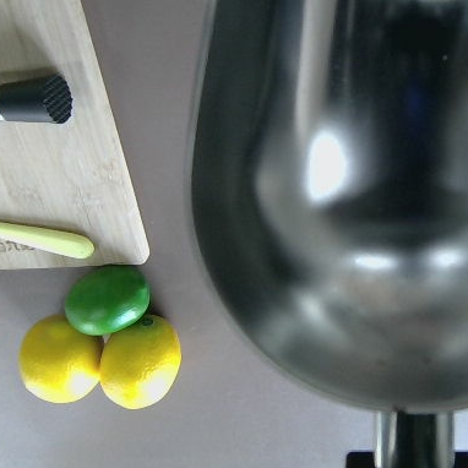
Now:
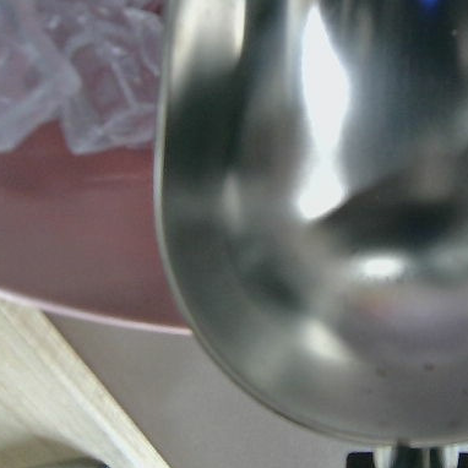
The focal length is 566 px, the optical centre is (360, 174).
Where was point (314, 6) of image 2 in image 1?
out of view
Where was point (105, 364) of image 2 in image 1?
out of view
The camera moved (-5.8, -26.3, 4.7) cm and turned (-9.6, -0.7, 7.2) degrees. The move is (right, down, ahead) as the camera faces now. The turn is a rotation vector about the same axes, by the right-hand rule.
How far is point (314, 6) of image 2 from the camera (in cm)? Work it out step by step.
Match in image 1: out of view, so can't triangulate
Depth by eye ≈ 11.2 cm
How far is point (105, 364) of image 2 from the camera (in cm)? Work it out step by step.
Match in image 1: out of view, so can't triangulate
Depth by eye ≈ 28.9 cm
